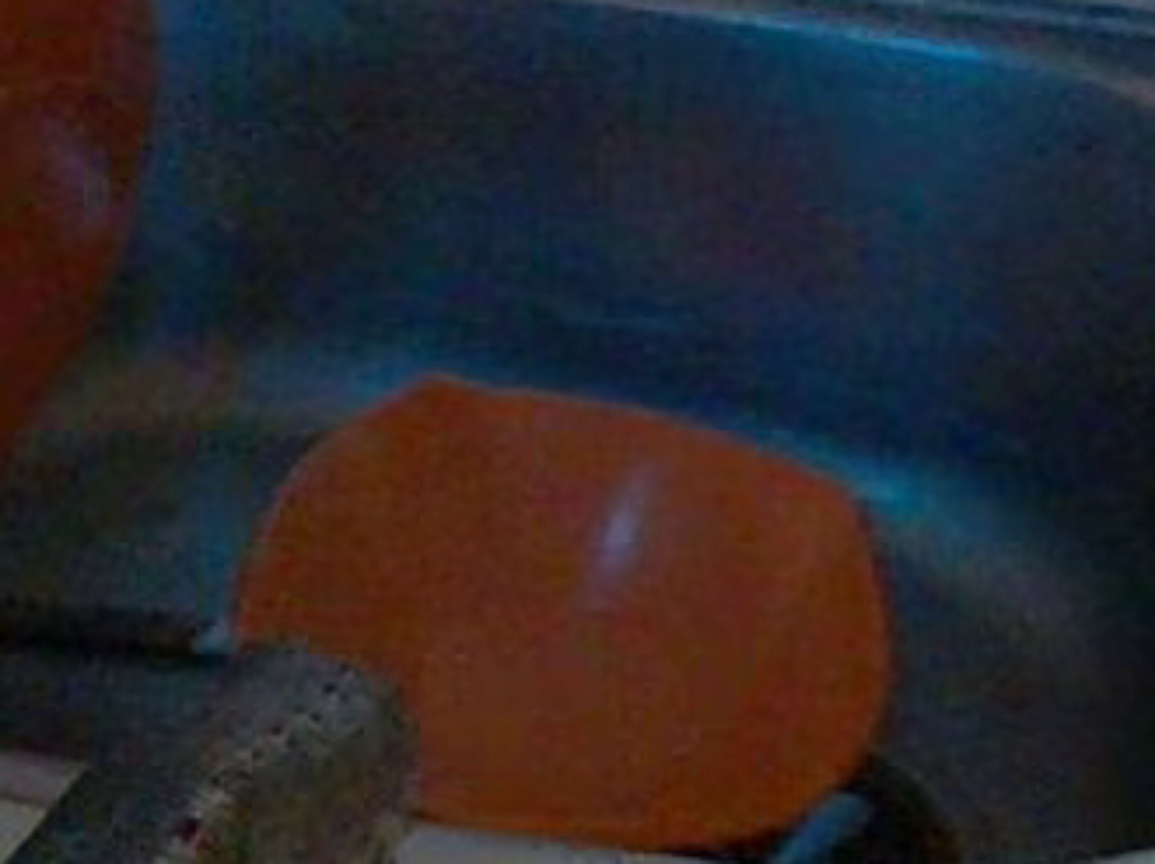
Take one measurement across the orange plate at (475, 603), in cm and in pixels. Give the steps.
Actual span ≈ 18.9 cm
Edge pixels: (247, 565), (886, 672)
Span in the image = √((886 − 247)² + (672 − 565)²) = 648 px
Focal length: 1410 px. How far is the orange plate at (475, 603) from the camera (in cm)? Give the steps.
Distance from the camera = focal length × actual span / span in the image = 1410 × 18.9 / 648 = 41.1 cm
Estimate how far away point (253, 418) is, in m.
0.537
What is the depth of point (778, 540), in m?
0.458
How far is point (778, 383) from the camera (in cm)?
51.8
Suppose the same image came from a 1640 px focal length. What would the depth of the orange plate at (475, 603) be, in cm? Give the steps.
Distance from the camera = focal length × actual span / span in the image = 1640 × 18.9 / 648 = 47.8 cm
